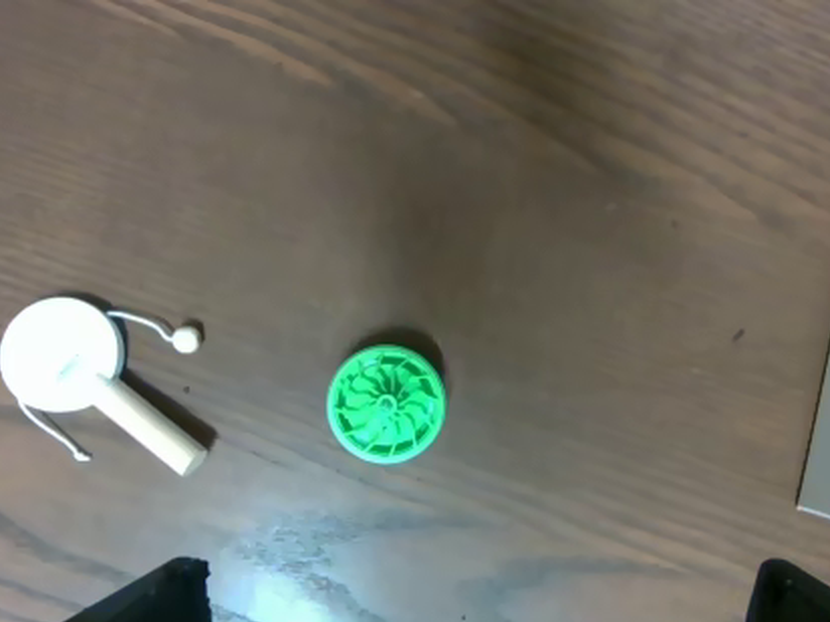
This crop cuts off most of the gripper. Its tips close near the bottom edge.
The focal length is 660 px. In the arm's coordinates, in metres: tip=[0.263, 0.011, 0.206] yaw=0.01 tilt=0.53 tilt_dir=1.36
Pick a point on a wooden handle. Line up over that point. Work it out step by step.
Wooden handle: at (152, 427)
Going straight down, the gripper lands at: (407, 460)
Error right in the image ≈ -0.112 m
Error up in the image ≈ 0.015 m
Image right, in the arm's axes = (cos(yaw), sin(yaw)) = (cos(0.01), sin(0.01)) = (1.000, 0.010)
Image up, in the arm's axes = (-sin(yaw), cos(yaw)) = (-0.010, 1.000)
Move = error right × image right + error up × image up = -0.112 × (1.000, 0.010) + 0.015 × (-0.010, 1.000) = (-0.112, 0.014) m
Goal = tip + move = (0.263, 0.011) + (-0.112, 0.014) = (0.151, 0.025) m
Distance to move = √((-0.112)² + 0.014²) = 0.113 m
Already lined up (within 0.02 m)? 0.113 ≥ 0.02, so no
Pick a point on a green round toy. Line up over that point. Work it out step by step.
Green round toy: at (385, 403)
Going straight down, the gripper lands at: (407, 460)
Error right in the image ≈ -0.011 m
Error up in the image ≈ 0.027 m
Image right, in the arm's axes = (cos(yaw), sin(yaw)) = (cos(0.01), sin(0.01)) = (1.000, 0.010)
Image up, in the arm's axes = (-sin(yaw), cos(yaw)) = (-0.010, 1.000)
Move = error right × image right + error up × image up = -0.011 × (1.000, 0.010) + 0.027 × (-0.010, 1.000) = (-0.011, 0.027) m
Goal = tip + move = (0.263, 0.011) + (-0.011, 0.027) = (0.252, 0.038) m
Distance to move = √((-0.011)² + 0.027²) = 0.029 m
Already lined up (within 0.02 m)? 0.029 ≥ 0.02, so no
